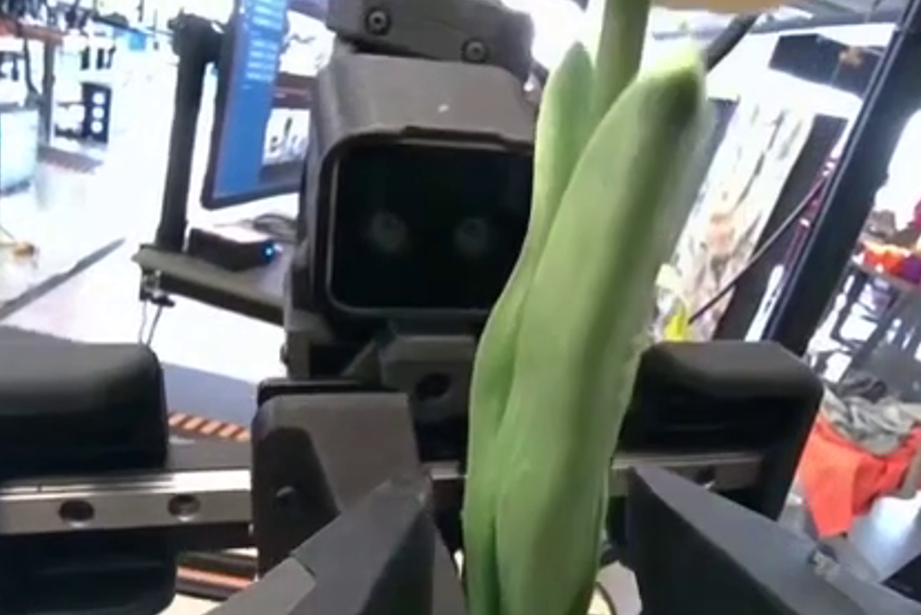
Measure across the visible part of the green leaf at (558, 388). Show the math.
Real size ≈ 1.4 cm
Edge pixels: (511, 376), (625, 405)
Size in the image = sqrt((625 - 511)^2 + (405 - 376)^2) = 118 px
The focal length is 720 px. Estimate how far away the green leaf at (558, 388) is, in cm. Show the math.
Distance from the camera = focal length * real size / size in the image = 720 * 1.4 / 118 = 8.5 cm
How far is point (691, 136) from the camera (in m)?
0.070
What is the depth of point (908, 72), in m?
0.580
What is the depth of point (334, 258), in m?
0.145
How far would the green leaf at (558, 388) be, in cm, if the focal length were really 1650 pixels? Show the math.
Distance from the camera = focal length * real size / size in the image = 1650 * 1.4 / 118 = 19.6 cm
